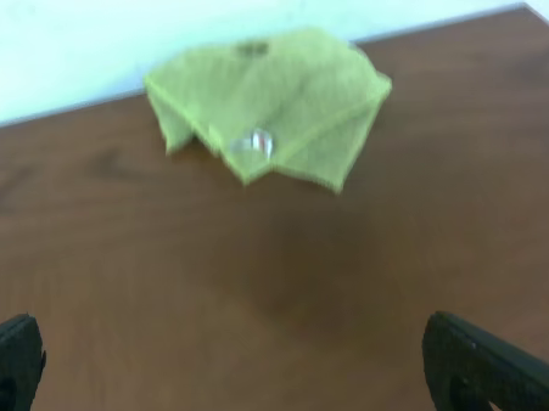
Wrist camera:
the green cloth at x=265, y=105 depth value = 302 mm
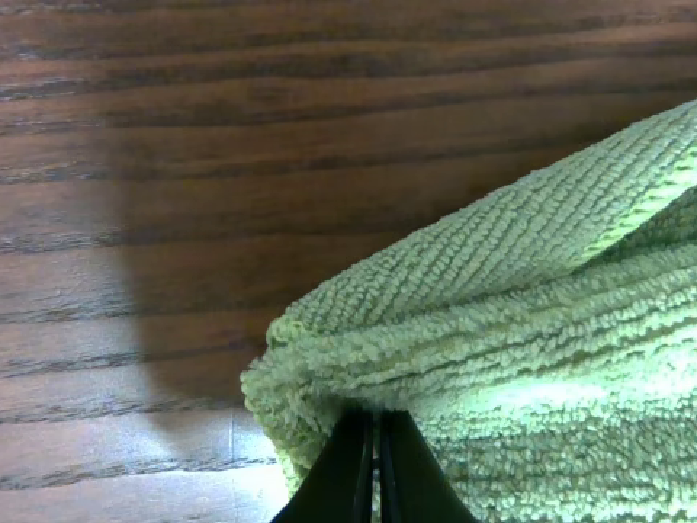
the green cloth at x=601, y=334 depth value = 79 mm
